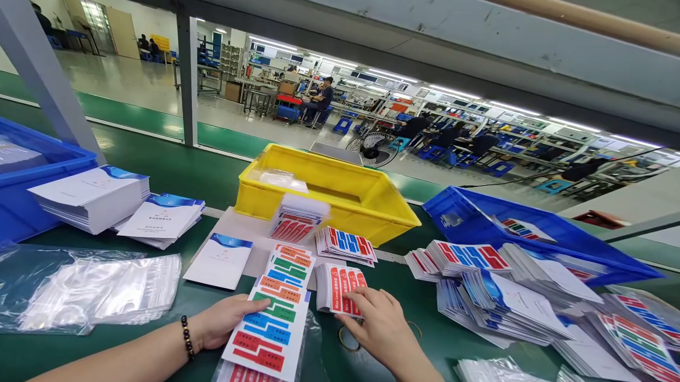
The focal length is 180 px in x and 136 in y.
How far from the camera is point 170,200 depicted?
313mm

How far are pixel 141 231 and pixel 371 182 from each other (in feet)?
2.464

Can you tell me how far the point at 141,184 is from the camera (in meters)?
0.269

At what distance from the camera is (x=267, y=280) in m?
0.289

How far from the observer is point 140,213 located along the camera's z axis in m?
0.256

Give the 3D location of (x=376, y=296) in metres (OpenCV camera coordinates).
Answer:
(0.056, 0.233, 0.338)

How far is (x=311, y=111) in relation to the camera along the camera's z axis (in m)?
4.904

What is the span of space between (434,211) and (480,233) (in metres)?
0.204

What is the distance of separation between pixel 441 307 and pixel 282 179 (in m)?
0.622

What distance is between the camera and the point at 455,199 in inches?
36.96

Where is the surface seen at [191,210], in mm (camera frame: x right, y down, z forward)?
(-316, 56, 321)

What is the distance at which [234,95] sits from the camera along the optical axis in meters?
4.198

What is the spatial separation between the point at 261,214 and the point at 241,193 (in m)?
0.114

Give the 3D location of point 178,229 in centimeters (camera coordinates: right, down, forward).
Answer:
(-30.4, 10.0, 27.5)

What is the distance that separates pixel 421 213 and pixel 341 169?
1.741 ft

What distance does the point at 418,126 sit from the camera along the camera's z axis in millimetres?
5375

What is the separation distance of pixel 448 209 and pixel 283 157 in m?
0.739

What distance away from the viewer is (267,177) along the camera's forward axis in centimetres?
65.7

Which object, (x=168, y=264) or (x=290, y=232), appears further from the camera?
(x=290, y=232)
